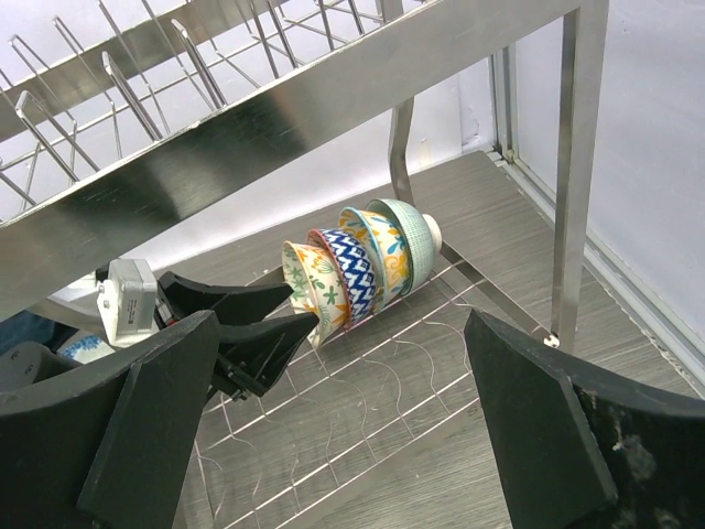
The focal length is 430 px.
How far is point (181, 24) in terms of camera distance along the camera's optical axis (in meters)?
0.34

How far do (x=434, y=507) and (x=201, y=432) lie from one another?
27.5 cm

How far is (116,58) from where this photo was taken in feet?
1.09

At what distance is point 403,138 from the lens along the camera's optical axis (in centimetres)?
47.6

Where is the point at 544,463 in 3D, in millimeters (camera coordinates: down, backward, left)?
(41, -92, -42)

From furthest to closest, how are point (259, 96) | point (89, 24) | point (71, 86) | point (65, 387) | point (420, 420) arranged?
1. point (89, 24)
2. point (420, 420)
3. point (71, 86)
4. point (259, 96)
5. point (65, 387)

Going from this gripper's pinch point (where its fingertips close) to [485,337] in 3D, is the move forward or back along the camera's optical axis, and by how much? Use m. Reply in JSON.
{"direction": "back", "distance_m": 0.018}

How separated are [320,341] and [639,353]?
1.018ft

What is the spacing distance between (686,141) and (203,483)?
57.8cm

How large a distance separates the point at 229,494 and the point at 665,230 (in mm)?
533

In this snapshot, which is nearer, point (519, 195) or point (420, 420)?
point (420, 420)

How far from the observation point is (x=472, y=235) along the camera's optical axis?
0.58 metres

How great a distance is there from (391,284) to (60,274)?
32.4 centimetres

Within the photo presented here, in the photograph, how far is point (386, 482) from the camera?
40.0 cm

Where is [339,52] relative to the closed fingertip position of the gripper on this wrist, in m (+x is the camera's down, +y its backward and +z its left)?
(-0.097, -0.007, 0.000)

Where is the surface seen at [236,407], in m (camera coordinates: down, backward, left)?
(0.161, -0.507, 0.130)

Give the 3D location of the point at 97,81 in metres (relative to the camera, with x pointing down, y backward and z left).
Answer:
(-0.147, -0.334, 0.195)

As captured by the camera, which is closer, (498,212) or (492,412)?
(492,412)

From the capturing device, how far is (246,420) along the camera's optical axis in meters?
0.49

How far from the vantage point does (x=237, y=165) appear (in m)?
0.16

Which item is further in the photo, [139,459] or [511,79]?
[511,79]

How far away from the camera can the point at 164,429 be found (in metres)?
0.11

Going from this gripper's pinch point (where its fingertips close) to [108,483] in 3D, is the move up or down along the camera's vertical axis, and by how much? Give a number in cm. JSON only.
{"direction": "down", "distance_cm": 2.4}

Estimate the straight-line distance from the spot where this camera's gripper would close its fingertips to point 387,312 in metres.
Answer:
0.39

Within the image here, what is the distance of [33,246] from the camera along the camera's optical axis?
148mm

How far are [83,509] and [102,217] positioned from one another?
0.348 feet

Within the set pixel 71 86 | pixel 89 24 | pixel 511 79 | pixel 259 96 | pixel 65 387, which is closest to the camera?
pixel 65 387
